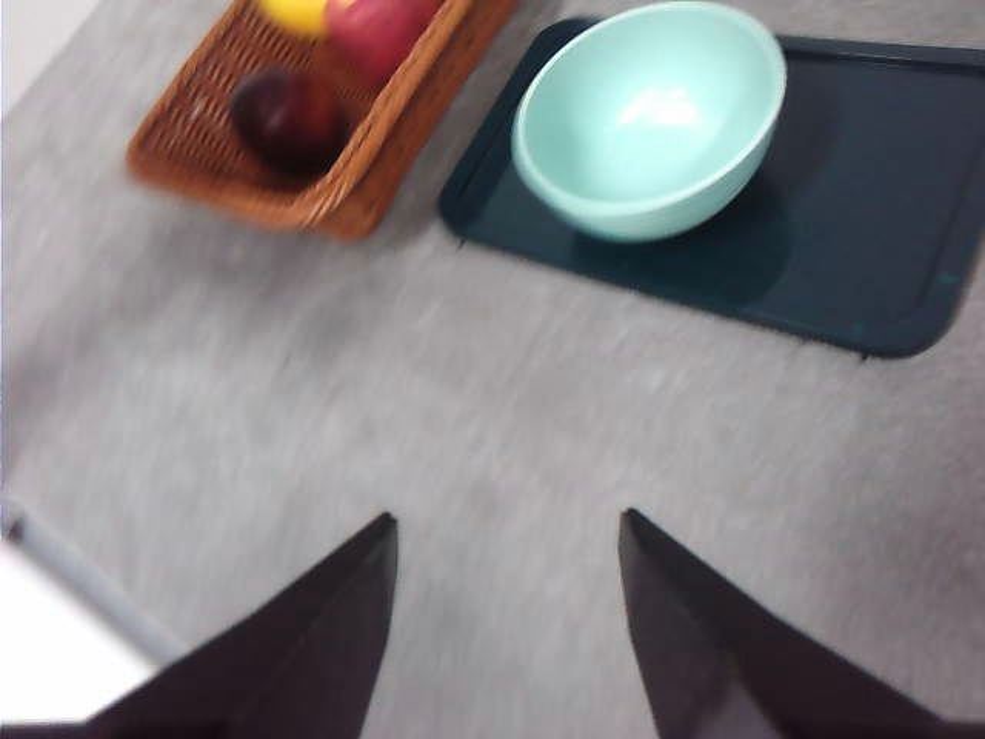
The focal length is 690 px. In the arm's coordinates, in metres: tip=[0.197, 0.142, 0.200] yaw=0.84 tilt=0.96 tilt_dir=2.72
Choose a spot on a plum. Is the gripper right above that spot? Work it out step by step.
Plum: pixel (288, 117)
Going straight down, the gripper lands at: (692, 663)
Gap right in the picture ~ -0.185 m
Gap up in the picture ~ 0.299 m
Picture right, in the arm's axes = (cos(yaw), sin(yaw)) = (cos(0.84), sin(0.84)) = (0.667, 0.745)
Picture up, in the arm's axes = (-sin(yaw), cos(yaw)) = (-0.745, 0.667)
Move = gap right * picture right + gap up * picture up = -0.185 * (0.667, 0.745) + 0.299 * (-0.745, 0.667) = (-0.346, 0.062) m
Target = tip + move = (0.197, 0.142) + (-0.346, 0.062) = (-0.149, 0.204) m
Distance to move = sqrt((-0.346)**2 + 0.062**2) = 0.352 m
Lined up (within 0.02 m)? 0.352 >= 0.02, so no
